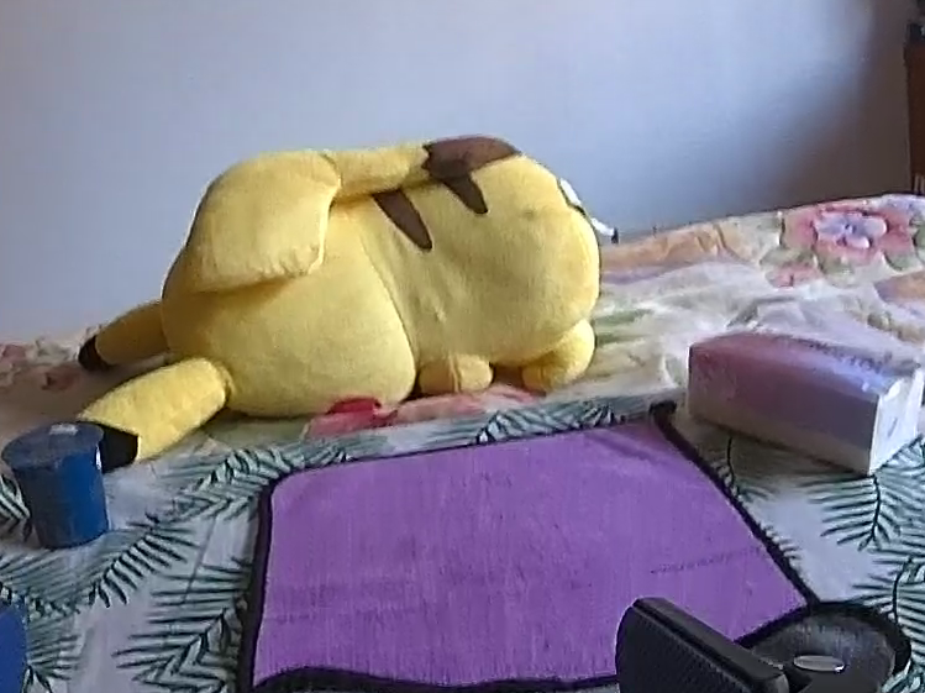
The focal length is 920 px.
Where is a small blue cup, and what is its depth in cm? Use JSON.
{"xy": [61, 484], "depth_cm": 53.0}
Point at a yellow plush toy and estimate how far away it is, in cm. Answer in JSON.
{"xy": [382, 305], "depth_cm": 72.2}
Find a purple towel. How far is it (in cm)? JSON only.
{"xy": [505, 565], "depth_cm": 46.2}
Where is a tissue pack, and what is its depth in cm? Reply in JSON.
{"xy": [802, 398], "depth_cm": 51.6}
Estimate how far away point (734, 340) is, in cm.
56.8
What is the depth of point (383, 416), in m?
0.71
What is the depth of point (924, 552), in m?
0.41
